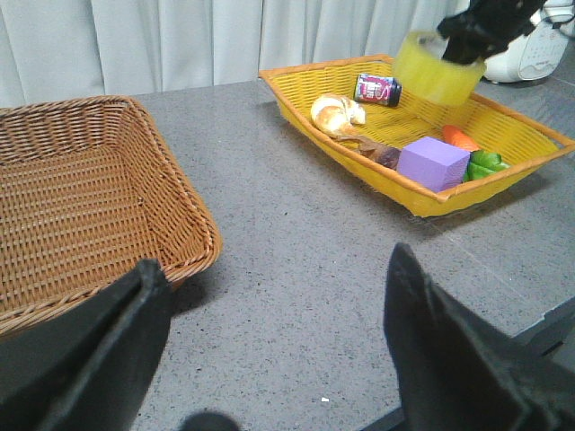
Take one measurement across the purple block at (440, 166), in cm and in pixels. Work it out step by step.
True size ~ 8.0 cm
Edges: (400, 152), (463, 175)
Apparent size = sqrt((463 - 400)**2 + (175 - 152)**2) = 67 px
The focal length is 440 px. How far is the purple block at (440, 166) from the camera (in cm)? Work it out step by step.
Depth = focal length * true size / apparent size = 440 * 8.0 / 67 = 52.5 cm
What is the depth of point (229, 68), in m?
0.82
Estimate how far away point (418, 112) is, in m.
0.76
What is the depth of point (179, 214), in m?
0.43
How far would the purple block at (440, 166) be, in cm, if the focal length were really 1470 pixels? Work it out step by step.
Depth = focal length * true size / apparent size = 1470 * 8.0 / 67 = 175.5 cm
